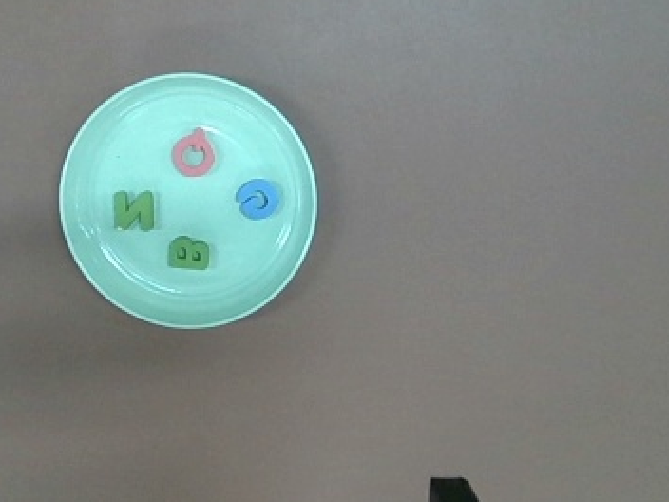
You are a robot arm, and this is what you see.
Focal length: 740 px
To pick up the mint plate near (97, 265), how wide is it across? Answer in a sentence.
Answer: The mint plate near (97, 265) has a width of 20 centimeters.
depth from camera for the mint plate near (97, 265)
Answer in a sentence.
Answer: Looking through the camera, the mint plate near (97, 265) is about 58 centimeters away.
